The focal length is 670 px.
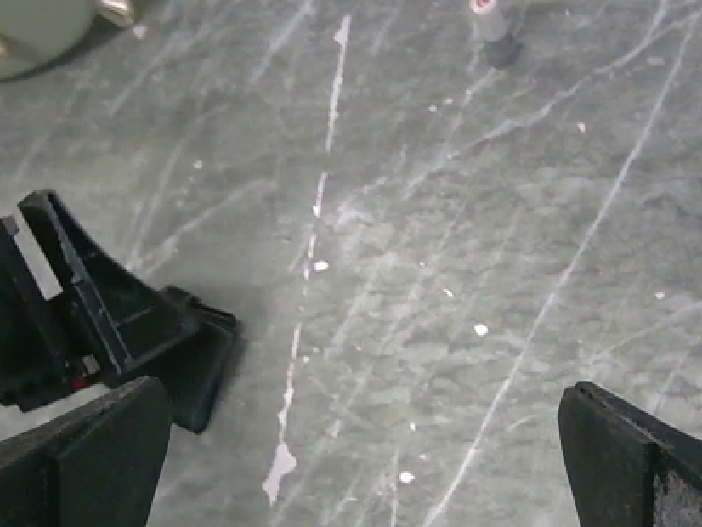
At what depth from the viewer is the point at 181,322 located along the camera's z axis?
1.327 feet

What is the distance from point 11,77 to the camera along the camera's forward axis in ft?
1.94

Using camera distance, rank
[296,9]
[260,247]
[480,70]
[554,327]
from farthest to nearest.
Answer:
[296,9] > [260,247] > [480,70] > [554,327]

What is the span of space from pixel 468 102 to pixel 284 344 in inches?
7.48

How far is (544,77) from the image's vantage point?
0.40 metres

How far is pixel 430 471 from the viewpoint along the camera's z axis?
0.37 metres

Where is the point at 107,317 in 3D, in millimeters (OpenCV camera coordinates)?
(-123, 28, 345)

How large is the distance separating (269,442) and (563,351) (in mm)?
188

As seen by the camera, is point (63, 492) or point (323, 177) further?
point (323, 177)

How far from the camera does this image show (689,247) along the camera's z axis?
0.35 meters

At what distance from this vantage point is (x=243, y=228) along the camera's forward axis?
0.46 metres

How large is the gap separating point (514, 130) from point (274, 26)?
198 mm

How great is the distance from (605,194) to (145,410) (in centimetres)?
30.6

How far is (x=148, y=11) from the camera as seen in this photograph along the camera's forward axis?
0.55m

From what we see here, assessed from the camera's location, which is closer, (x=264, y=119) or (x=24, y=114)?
(x=264, y=119)

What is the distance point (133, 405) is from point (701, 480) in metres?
0.10

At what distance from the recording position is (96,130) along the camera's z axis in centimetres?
53.8

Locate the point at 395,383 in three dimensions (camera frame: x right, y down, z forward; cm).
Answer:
(2.6, 7.1, 39.2)

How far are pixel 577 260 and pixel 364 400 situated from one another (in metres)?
0.15

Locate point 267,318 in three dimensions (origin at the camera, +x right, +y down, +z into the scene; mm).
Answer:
(-54, 36, 437)

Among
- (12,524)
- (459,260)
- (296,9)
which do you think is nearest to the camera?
(12,524)

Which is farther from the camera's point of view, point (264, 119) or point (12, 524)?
point (264, 119)

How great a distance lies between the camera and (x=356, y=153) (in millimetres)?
442
